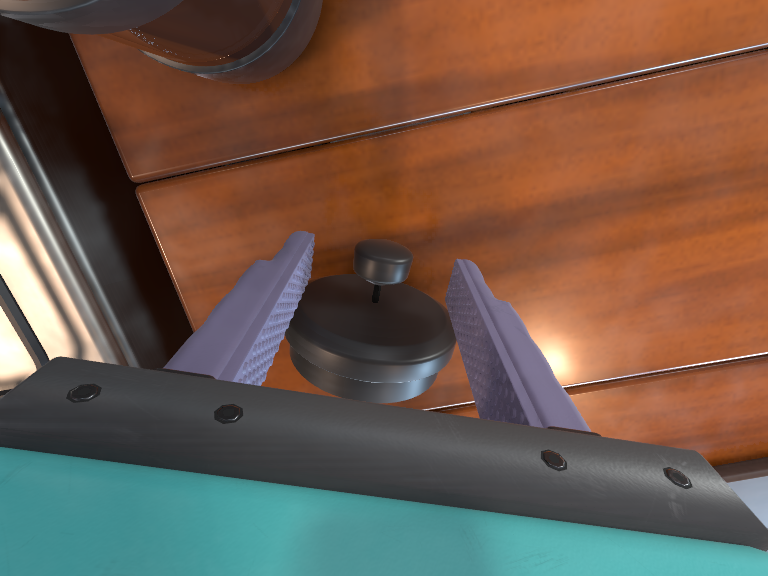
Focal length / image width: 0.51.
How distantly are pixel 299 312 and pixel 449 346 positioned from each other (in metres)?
0.079

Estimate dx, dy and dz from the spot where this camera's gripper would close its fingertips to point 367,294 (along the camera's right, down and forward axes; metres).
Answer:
(-0.008, 0.014, 0.024)

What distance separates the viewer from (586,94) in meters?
0.234

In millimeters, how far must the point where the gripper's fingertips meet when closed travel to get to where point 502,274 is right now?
104

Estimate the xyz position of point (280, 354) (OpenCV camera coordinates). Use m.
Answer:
(-0.075, 0.049, 0.295)

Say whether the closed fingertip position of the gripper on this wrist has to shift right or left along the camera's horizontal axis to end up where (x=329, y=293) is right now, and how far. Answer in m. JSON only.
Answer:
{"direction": "left", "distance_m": 0.030}

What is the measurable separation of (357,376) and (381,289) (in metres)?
0.070

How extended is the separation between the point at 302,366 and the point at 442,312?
84 millimetres

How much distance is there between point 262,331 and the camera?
0.117 meters

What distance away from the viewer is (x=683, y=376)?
0.994 feet

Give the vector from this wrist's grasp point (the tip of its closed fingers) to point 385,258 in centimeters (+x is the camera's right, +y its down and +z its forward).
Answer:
(0.2, -0.4, -0.9)

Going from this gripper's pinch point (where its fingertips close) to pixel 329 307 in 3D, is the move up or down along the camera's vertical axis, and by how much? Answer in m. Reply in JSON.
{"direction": "down", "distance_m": 0.021}

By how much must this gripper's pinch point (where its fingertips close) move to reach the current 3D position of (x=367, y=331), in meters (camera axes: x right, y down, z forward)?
(-0.007, 0.032, -0.010)

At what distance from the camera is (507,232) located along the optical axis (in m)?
0.263

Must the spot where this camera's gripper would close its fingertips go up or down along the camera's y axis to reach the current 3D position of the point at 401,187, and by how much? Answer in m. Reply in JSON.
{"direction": "up", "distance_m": 0.052}

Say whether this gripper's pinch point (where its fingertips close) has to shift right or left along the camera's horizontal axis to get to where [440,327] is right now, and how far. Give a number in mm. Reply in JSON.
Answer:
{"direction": "right", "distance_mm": 31}

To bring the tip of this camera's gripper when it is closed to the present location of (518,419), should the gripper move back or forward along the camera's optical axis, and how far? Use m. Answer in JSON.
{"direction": "back", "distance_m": 0.104}

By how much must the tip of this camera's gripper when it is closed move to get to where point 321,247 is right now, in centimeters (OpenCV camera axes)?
(-4.0, -1.6, 5.8)

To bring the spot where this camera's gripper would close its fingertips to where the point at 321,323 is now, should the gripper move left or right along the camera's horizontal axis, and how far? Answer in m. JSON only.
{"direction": "left", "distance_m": 0.030}

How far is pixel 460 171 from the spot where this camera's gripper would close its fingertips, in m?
0.088
